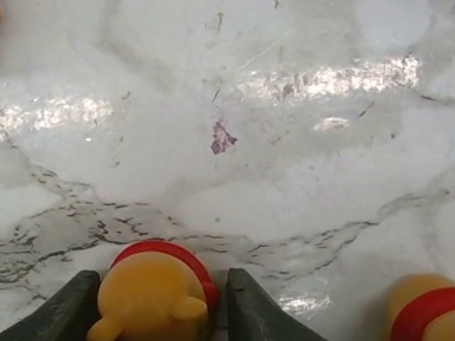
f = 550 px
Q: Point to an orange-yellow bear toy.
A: (150, 313)
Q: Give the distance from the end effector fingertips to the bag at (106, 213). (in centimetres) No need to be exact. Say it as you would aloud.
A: Not in frame.
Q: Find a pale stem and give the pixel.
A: Pale stem not found.
